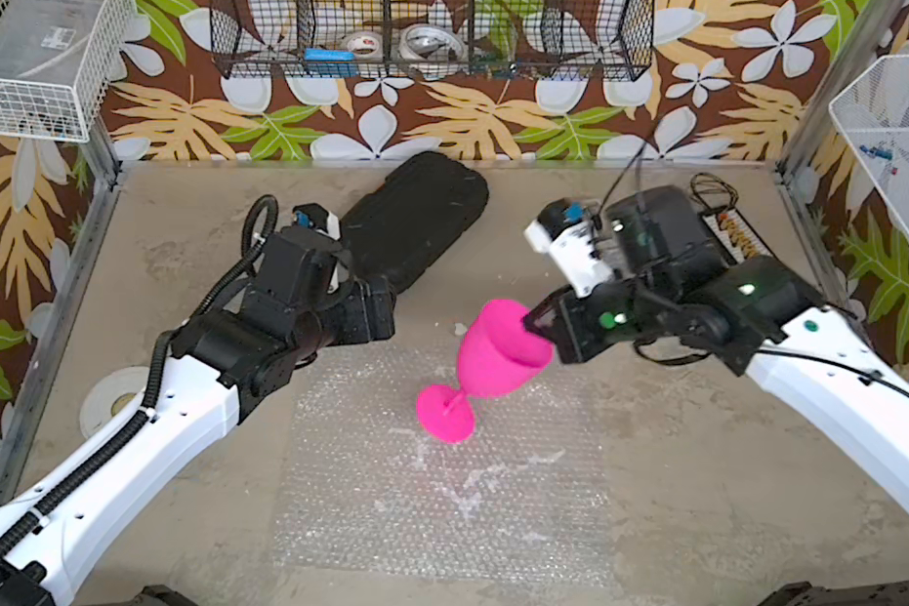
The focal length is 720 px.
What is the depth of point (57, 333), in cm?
107.9
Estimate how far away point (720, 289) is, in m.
0.531
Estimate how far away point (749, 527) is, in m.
0.860
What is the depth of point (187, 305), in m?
1.058
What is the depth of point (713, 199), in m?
1.161
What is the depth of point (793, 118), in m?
1.204
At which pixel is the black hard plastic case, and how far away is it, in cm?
(425, 199), 110.3 cm
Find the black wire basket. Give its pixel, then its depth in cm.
(438, 0), 101.4 cm
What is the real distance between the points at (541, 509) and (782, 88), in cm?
78.2
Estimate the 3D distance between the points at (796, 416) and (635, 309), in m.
0.151
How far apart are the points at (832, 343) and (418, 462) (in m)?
0.535
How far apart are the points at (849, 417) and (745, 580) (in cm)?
45.1
